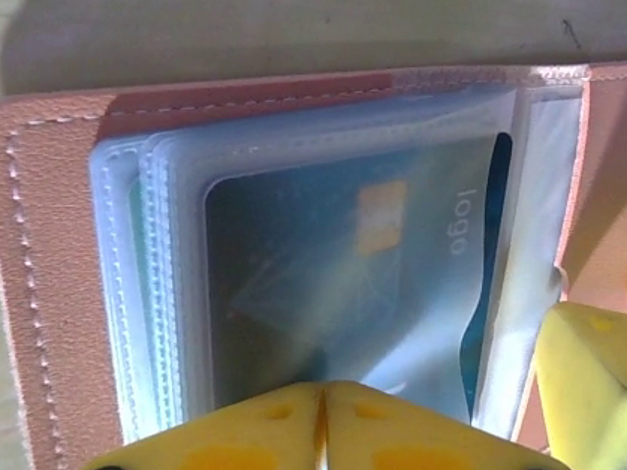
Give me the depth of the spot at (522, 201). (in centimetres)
11.2 centimetres
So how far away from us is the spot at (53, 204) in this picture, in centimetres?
7.4 centimetres
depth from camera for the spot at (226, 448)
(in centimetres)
7.2 centimetres
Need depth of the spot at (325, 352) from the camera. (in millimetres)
91 millimetres
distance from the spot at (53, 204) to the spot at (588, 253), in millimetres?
112 millimetres
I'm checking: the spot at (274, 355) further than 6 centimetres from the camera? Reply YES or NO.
YES
